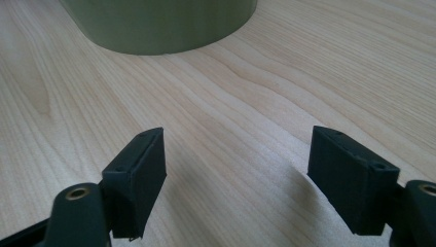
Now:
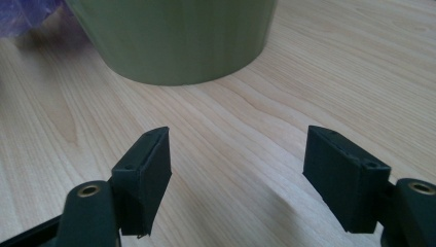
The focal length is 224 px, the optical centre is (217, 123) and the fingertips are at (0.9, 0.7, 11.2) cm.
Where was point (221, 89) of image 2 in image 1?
[204, 57]
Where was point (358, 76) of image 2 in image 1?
[351, 42]
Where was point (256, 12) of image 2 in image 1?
out of view
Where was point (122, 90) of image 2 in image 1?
[99, 60]
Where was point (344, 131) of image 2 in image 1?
[333, 98]
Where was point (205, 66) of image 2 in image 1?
[185, 32]
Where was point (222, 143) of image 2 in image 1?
[202, 112]
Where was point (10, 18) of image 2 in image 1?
out of view
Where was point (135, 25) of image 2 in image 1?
out of view
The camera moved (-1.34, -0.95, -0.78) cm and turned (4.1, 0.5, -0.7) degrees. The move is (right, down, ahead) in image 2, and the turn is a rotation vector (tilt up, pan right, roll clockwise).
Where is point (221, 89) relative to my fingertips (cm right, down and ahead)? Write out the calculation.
Match in image 1: (204, 57)
Lens distortion: small
With the camera's turn undone = (204, 57) rotated by (-4.1, -0.5, 0.7) degrees = (203, 74)
Disparity in x = 203 - 221 = -18 px
Pixels from centre = 203 - 217 = -14 px
Depth = (focal length * move right - pixels from centre * move ahead) / disparity = (224 * (-1.34) - (-14) * (-0.78)) / (-18) = (-300.16 - 10.92) / (-18) = -311.08 / (-18) = 17.3 cm
Right of the camera = (x - centre x) * depth / focal length = (221 - 217) * 17.3 / 224 = 0.3 cm
Down from the camera = (y - centre y) * depth / focal length = (89 - 123) * 17.3 / 224 = -2.6 cm
From the fingertips = (right, down, depth) - fingertips = (0.3, -2.6, 17.3) - (0.9, 0.7, 11.2) = (-0.6, -3.3, 6.1) cm
Between the fingers? no
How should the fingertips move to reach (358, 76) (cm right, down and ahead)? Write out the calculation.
Match in image 1: (351, 42)
Lens distortion: small
With the camera's turn undone = (351, 42) rotated by (-4.1, -0.5, 0.7) degrees = (346, 62)
Disparity in y = 62 - 76 = -14 px
Pixels from centre = 62 - 123 = -61 px
Depth = (focal length * move down - pixels from centre * move ahead) / disparity = (224 * (-0.95) - (-61) * (-0.78)) / (-14) = (-212.8 - 47.58) / (-14) = -260.38 / (-14) = 18.6 cm
Right of the camera = (x - centre x) * depth / focal length = (358 - 217) * 18.6 / 224 = 11.7 cm
Down from the camera = (y - centre y) * depth / focal length = (76 - 123) * 18.6 / 224 = -3.9 cm
From the fingertips = (right, down, depth) - fingertips = (11.7, -3.9, 18.6) - (0.9, 0.7, 11.2) = (10.8, -4.6, 7.4) cm
Between the fingers? no
